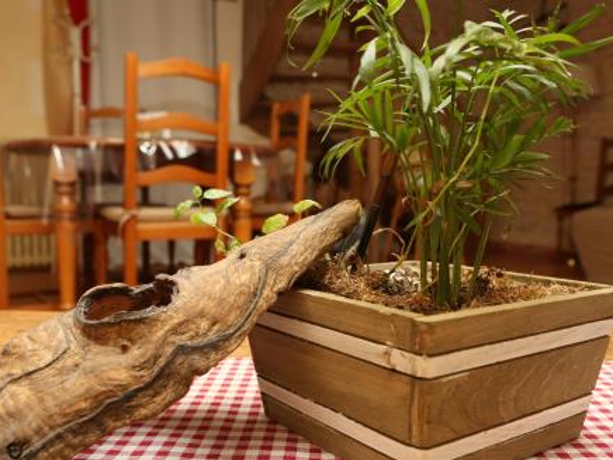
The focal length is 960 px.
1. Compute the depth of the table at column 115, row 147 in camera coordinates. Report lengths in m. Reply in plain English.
Measured from the camera, the table at column 115, row 147 is 3.96 m away.
